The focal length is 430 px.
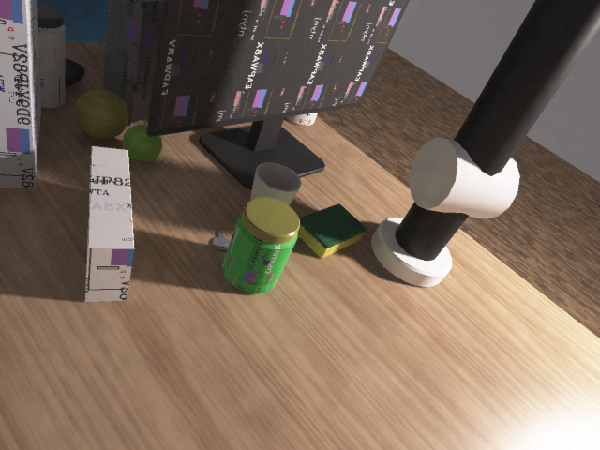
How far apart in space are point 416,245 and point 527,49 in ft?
1.023

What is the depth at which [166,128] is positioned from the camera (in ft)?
2.028

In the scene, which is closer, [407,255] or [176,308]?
[176,308]

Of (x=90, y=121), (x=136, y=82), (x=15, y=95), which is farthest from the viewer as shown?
(x=136, y=82)

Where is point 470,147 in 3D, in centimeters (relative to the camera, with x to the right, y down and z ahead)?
(23.6, -10.7, 59.2)

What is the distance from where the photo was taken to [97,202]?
476 millimetres

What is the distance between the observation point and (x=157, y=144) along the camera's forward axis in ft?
2.221

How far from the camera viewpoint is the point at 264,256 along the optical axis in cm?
52.1

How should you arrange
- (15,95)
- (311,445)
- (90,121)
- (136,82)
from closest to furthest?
(311,445) → (15,95) → (90,121) → (136,82)

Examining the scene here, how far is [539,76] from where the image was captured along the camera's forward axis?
1.713 feet

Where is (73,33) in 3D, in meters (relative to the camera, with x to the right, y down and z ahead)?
(-0.541, -0.458, 1.022)

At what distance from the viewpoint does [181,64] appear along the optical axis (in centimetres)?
56.2

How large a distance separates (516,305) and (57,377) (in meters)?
0.711

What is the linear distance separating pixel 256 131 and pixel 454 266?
17.46 inches

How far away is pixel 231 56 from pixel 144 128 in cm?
18.1

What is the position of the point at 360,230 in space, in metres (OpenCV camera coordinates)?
(0.101, 0.009, 0.717)

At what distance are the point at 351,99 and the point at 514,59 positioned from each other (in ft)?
1.411

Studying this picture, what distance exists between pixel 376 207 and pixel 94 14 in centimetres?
81.8

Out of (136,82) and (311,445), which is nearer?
(311,445)

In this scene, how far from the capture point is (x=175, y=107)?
603mm

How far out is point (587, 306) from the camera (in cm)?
239.5

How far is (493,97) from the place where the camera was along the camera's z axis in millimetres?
559
